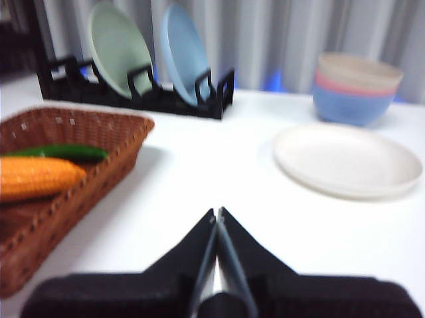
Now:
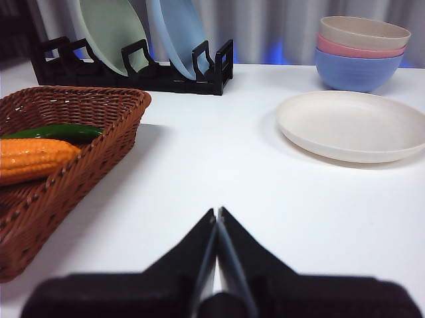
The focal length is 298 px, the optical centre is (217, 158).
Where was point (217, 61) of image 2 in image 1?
[218, 90]
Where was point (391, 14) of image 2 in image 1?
[386, 51]
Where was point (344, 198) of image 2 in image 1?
[335, 231]
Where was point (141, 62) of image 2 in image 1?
[145, 84]
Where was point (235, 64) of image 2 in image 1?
[235, 90]
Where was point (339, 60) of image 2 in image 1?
[334, 95]
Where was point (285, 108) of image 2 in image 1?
[282, 138]
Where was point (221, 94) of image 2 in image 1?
[221, 119]
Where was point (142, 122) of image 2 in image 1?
[143, 144]
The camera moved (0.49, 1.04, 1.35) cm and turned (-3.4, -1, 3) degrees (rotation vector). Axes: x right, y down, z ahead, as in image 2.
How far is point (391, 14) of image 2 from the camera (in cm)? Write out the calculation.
Match in image 1: (386, 51)
Lens distortion: small
Without the rotation = (386, 51) rotated by (3.4, 1, -3) degrees = (391, 20)
Shift in y = 20 - 14 = 6 px, too small to triangulate
Estimated depth ≈ 63.6 cm
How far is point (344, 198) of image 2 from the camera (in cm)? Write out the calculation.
Match in image 1: (335, 231)
Lens distortion: small
Without the rotation = (335, 231) rotated by (3.4, 1, -3) degrees = (343, 207)
Shift in y = 207 - 198 = 9 px, too small to triangulate
Estimated depth ≈ 30.4 cm
